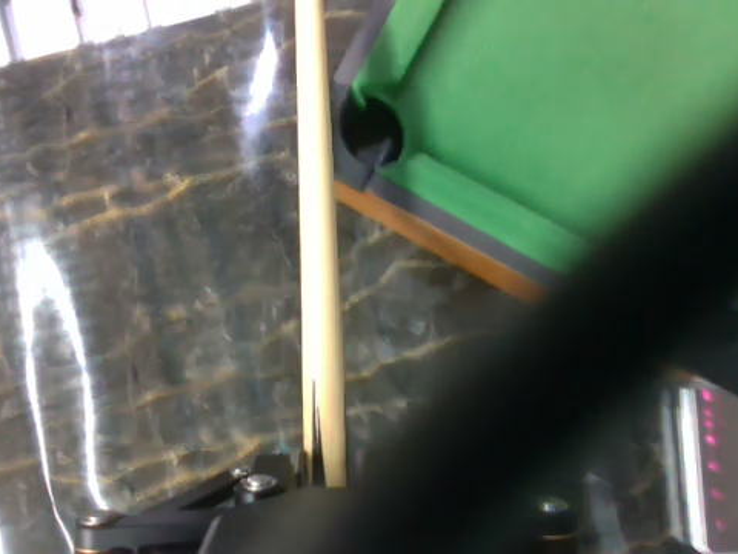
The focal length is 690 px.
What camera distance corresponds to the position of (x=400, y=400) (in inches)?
14.98

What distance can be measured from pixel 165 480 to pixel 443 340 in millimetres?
168

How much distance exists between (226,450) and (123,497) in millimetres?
59

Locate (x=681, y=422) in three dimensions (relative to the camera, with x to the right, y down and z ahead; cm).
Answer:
(16.9, 7.9, 38.7)

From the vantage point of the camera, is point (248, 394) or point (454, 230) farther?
point (248, 394)

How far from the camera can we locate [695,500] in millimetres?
381

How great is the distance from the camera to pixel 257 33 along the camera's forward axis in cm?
38.8

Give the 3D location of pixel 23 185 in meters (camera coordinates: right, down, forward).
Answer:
(-0.190, -0.050, 0.375)

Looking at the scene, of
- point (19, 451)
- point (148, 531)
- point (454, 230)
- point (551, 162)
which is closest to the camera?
point (148, 531)

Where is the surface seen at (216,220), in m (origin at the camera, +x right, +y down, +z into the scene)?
(-0.085, -0.031, 0.381)

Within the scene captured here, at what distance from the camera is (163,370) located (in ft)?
1.227

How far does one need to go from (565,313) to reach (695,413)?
0.285 ft

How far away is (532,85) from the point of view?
33.9 centimetres

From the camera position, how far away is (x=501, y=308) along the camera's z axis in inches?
15.17

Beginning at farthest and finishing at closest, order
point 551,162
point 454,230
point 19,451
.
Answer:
point 19,451
point 551,162
point 454,230

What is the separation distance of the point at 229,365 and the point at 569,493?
0.197 metres

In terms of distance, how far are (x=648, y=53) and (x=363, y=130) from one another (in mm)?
143

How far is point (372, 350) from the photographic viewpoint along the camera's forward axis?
0.382 metres

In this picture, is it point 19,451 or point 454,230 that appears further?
point 19,451

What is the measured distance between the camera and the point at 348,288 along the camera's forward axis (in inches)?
15.14

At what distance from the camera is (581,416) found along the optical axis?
386 mm

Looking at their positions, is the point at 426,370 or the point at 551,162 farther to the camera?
the point at 426,370

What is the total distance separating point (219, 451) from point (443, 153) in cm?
19.7
